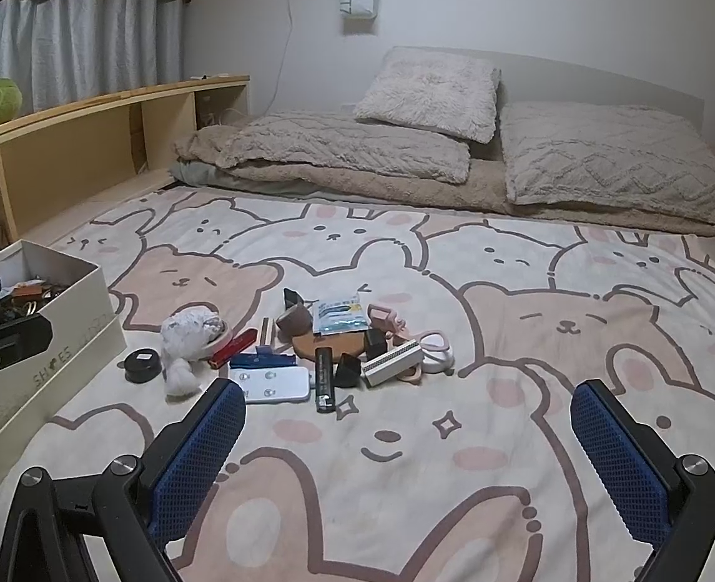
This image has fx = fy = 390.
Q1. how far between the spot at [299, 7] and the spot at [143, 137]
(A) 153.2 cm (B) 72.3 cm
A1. B

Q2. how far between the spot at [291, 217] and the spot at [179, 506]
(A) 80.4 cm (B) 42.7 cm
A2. A

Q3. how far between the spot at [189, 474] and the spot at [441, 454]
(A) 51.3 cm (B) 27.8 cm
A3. B

